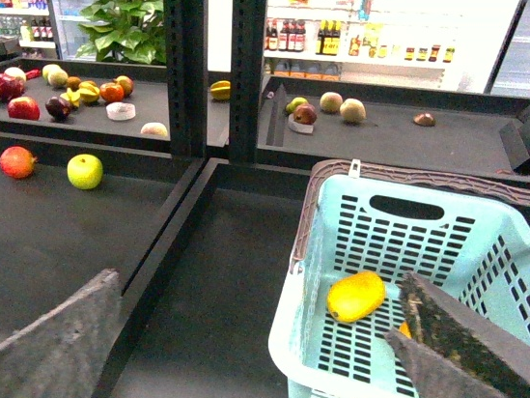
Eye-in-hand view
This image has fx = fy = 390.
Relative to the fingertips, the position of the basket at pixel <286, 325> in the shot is lower.
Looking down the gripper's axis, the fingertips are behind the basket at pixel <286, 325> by 0.18 m.
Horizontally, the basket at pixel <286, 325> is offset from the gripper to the right.
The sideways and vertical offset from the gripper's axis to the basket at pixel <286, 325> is 0.05 m right and 0.21 m down.
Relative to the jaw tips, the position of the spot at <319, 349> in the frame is lower.
